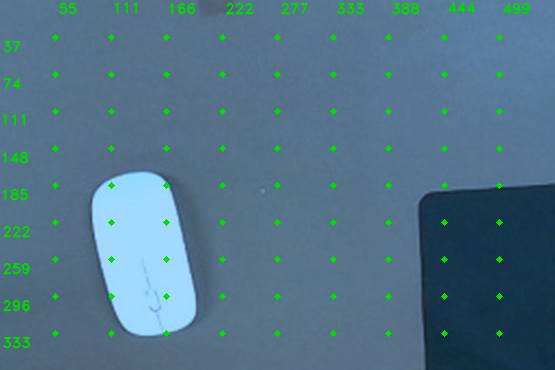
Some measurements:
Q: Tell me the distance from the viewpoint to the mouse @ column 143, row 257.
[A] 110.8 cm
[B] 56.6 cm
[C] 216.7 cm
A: B
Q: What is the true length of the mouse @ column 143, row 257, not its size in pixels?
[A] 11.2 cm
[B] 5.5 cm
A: A
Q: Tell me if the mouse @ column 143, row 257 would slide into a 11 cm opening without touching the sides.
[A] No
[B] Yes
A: B
